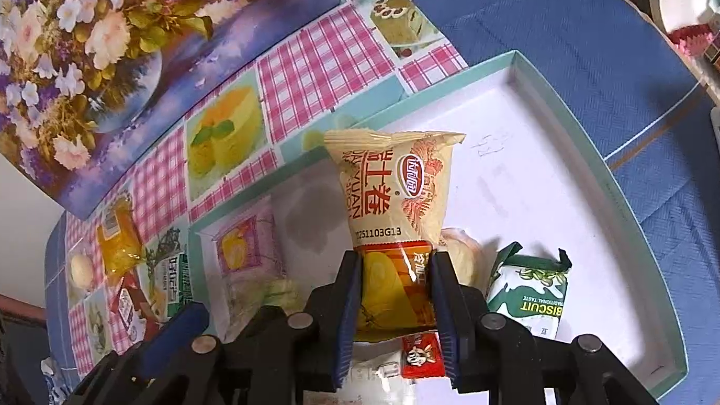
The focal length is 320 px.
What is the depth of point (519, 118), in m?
0.203
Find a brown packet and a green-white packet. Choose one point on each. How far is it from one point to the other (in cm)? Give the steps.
Brown packet: pixel (393, 178), depth ≈ 12.1 cm
Green-white packet: pixel (527, 289), depth ≈ 14.3 cm
Gap across the image ≈ 8.7 cm
Depth gap = 14.3 - 12.1 = 2.2 cm
Straight-line distance = √(gap across the image² + depth gap²) = √(8.7² + 2.2²) = 9.0 cm
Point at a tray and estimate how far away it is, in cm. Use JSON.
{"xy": [530, 180], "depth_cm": 18.7}
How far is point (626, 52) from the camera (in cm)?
19.3
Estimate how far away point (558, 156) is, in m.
0.186
